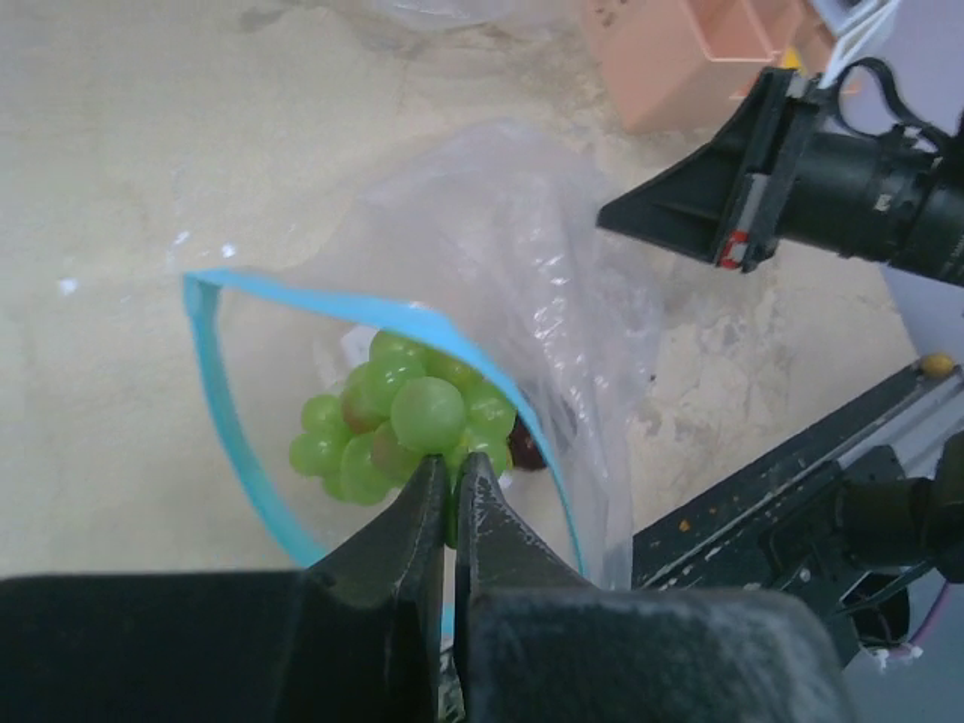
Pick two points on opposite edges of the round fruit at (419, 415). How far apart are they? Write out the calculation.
Physical size ≈ 1.8 cm
Opposite edges: (390, 415), (464, 415)
Size in pixels = 464 - 390 = 74 px
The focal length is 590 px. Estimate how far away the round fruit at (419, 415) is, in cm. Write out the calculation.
Distance from the camera = focal length · physical size / size in pixels = 590 · 1.8 / 74 = 14.4 cm
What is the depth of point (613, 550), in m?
0.361
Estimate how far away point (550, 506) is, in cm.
34.8
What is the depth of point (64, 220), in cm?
26.7
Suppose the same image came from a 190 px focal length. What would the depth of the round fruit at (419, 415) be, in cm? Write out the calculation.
Distance from the camera = focal length · physical size / size in pixels = 190 · 1.8 / 74 = 4.6 cm
